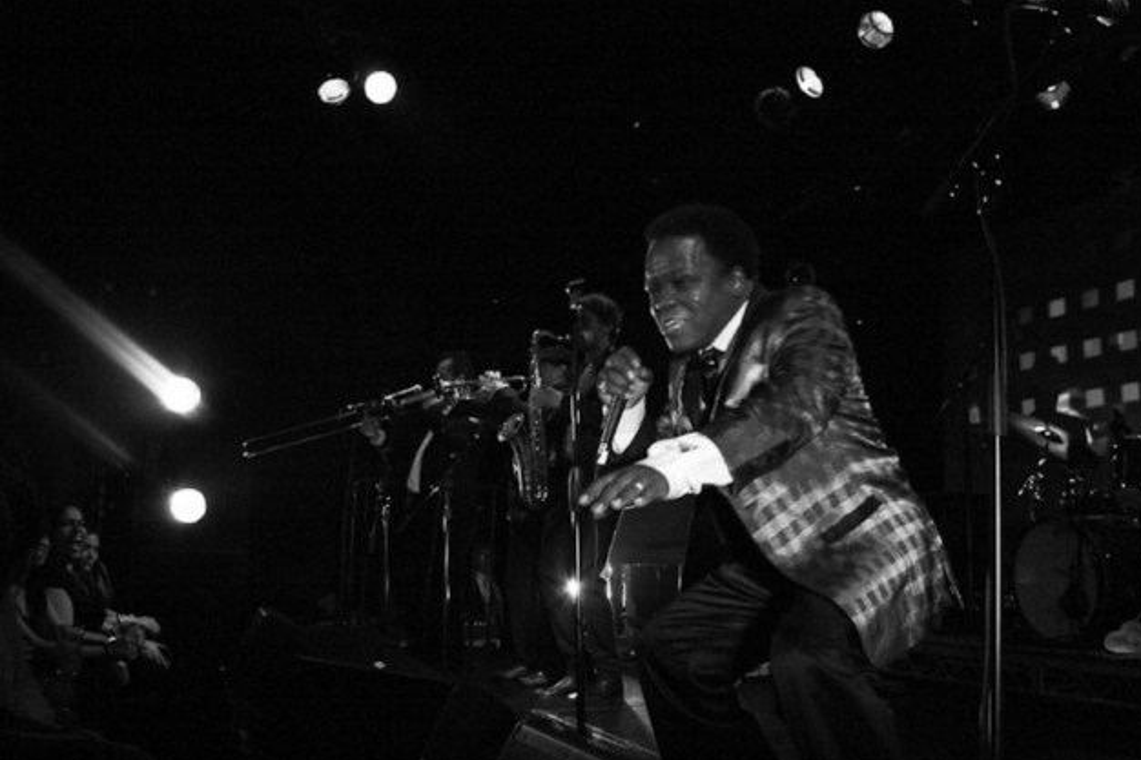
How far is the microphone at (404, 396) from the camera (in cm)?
846.9
